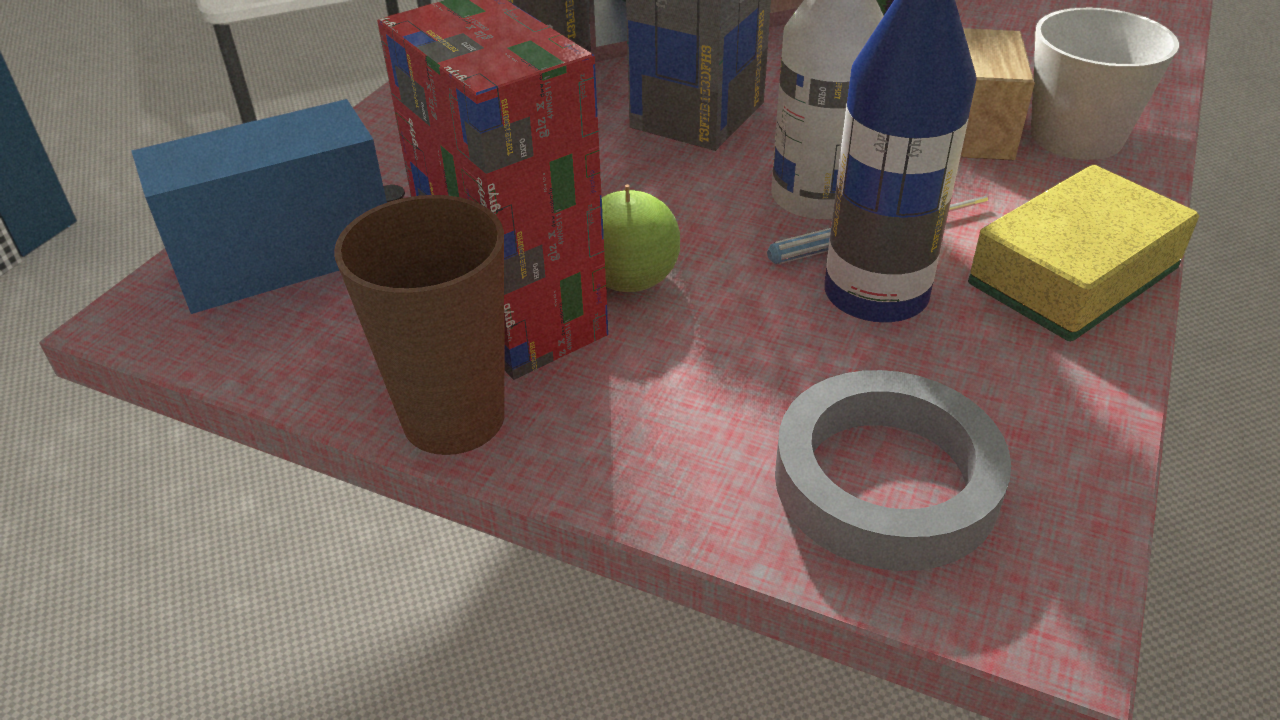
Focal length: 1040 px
the surface at column 330, row 460 z distance from camera: 21.3 in.
the block @ column 259, row 200 → the box @ column 510, row 156 length: 7.5 in.
the cup @ column 1090, row 91 or the surface at column 914, row 511 farther away: The cup @ column 1090, row 91.
